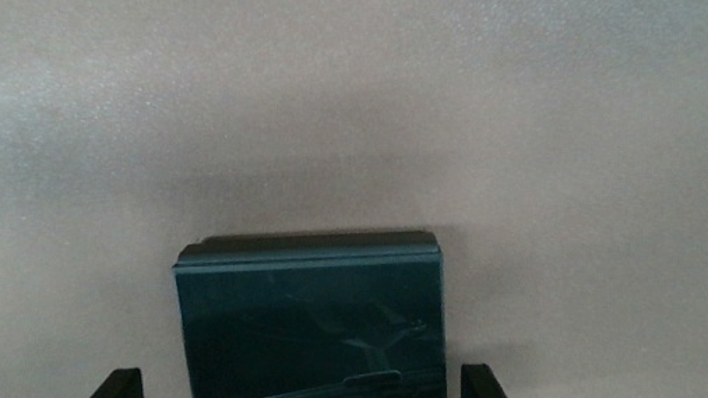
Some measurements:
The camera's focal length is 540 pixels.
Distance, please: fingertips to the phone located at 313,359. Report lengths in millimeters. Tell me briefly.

The phone located at 313,359 is 21 mm away.

